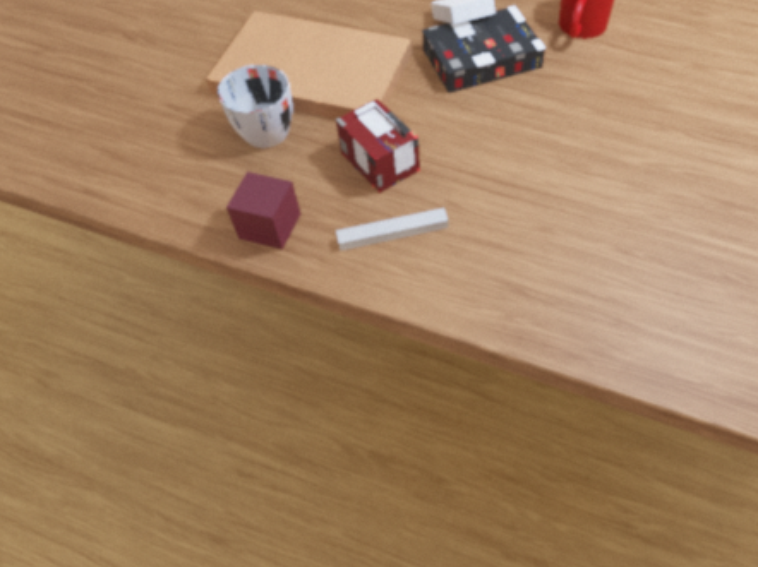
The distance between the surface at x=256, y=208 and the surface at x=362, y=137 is 0.146 metres.
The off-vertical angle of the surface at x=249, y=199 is 90°.
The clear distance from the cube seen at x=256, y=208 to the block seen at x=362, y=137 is 0.088 metres.
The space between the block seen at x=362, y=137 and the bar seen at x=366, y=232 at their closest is 0.052 metres.
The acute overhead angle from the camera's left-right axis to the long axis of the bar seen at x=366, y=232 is 12°.
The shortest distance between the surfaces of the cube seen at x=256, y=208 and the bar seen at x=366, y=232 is 0.053 metres.
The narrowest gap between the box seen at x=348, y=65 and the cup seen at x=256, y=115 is 0.010 metres.
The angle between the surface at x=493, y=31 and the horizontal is 0°.
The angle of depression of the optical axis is 55°.
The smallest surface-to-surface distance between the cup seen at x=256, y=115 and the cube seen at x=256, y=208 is 0.076 metres.
